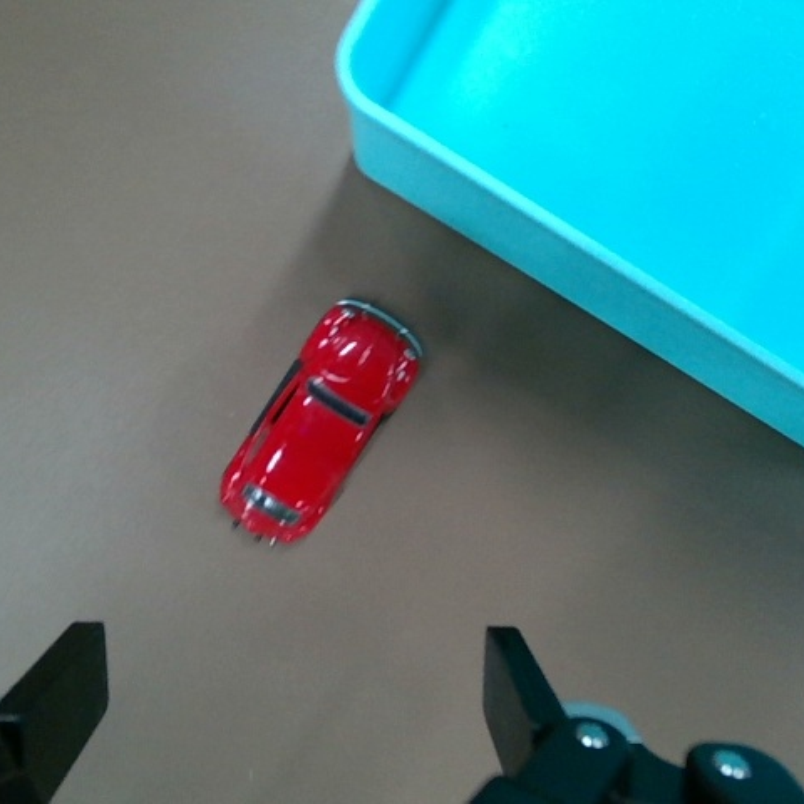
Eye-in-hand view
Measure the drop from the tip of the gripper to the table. The tips are 137 mm up.
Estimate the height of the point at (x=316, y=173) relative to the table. Its height is 0 mm.
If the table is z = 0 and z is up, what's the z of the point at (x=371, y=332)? Its height is 17 mm.
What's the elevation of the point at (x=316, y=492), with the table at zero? Its height is 24 mm.
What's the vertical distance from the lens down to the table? It's 293 mm up.
